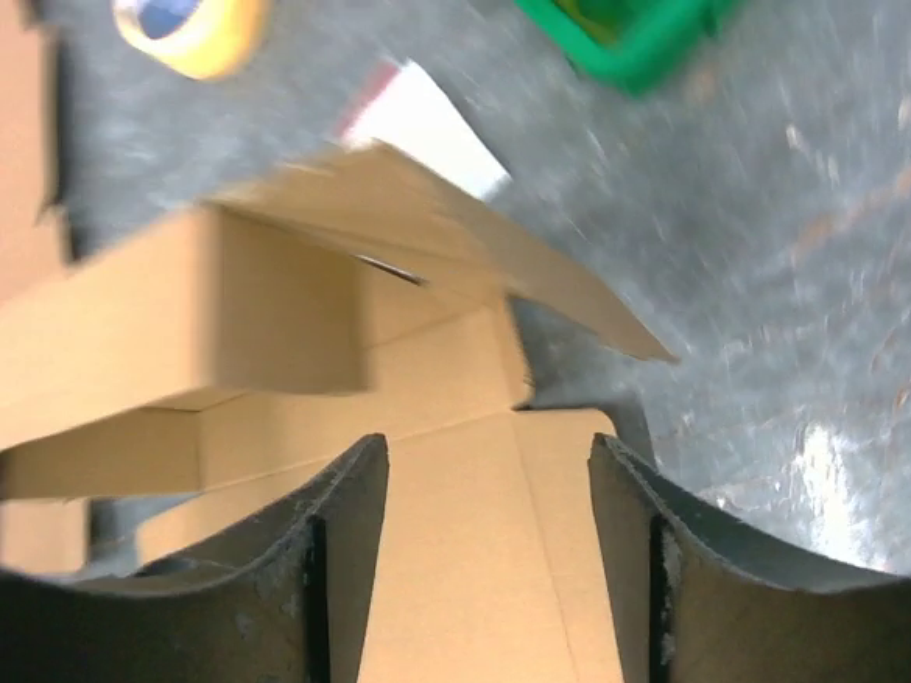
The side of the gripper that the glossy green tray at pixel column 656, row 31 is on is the right.
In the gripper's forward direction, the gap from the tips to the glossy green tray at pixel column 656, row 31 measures 8.2 inches.
